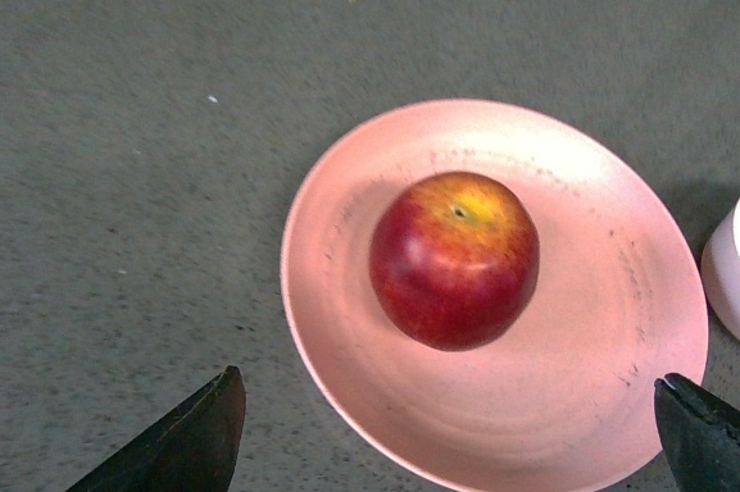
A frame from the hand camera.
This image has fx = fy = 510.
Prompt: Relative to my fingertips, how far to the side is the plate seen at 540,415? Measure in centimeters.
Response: 6.3 cm to the right

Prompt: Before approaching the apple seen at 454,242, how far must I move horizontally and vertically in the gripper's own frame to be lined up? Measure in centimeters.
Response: 1.4 cm to the right, 2.1 cm down

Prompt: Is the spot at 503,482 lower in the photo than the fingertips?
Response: yes

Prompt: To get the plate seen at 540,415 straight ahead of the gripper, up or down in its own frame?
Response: down

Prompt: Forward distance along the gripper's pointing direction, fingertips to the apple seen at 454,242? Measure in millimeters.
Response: 111 mm

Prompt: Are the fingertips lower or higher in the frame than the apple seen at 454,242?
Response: lower

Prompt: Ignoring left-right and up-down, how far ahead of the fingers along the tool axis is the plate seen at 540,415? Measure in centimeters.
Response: 11.0 cm

